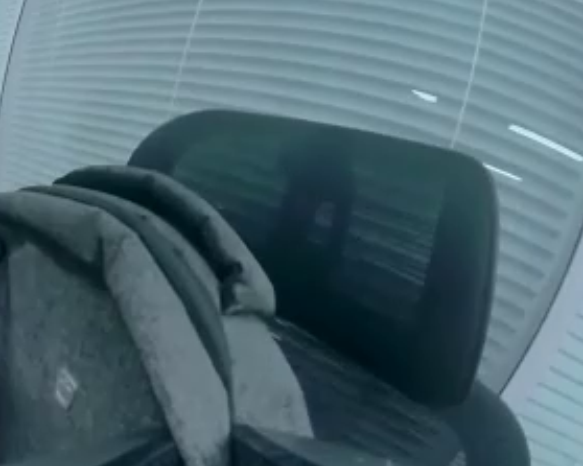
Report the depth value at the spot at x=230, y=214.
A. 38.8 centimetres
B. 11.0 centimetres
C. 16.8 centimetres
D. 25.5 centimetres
D.
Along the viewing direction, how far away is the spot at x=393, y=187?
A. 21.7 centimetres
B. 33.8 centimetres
A.
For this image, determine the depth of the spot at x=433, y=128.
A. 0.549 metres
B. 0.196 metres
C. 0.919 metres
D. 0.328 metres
D.
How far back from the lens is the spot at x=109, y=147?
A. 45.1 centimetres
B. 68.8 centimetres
A.
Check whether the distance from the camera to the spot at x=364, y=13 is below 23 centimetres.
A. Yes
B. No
B.
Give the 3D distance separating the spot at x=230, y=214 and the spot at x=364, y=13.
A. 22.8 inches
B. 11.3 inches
B.
